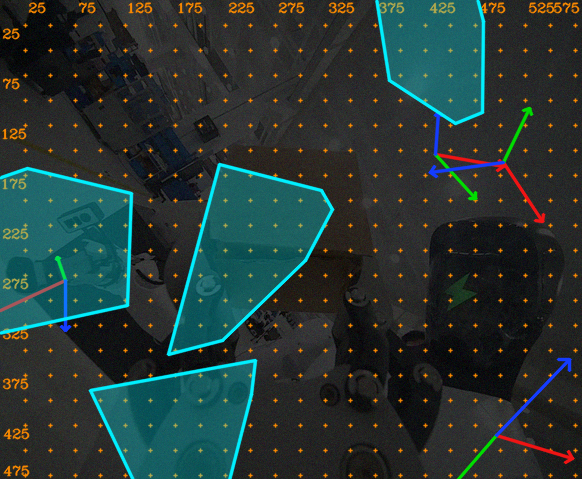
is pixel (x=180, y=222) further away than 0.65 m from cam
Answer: Yep.
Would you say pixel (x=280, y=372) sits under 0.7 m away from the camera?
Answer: Yep.
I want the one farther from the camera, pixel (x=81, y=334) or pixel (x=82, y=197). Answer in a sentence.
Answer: In this photo, of pixel (x=81, y=334) and pixel (x=82, y=197), the more distant one is pixel (x=82, y=197).
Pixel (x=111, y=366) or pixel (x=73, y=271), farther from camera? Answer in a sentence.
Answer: Measured from the camera, the farther of pixel (x=111, y=366) and pixel (x=73, y=271) is pixel (x=111, y=366).
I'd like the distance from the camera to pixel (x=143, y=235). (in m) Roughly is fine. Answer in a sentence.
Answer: From the lens, pixel (x=143, y=235) is about 1.09 m away.
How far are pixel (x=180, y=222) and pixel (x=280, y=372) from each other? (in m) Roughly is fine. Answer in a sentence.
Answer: The direct distance between pixel (x=180, y=222) and pixel (x=280, y=372) works out to 1.03 m.
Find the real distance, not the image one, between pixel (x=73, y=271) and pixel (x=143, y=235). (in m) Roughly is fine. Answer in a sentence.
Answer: The actual distance between pixel (x=73, y=271) and pixel (x=143, y=235) is close to 0.83 m.
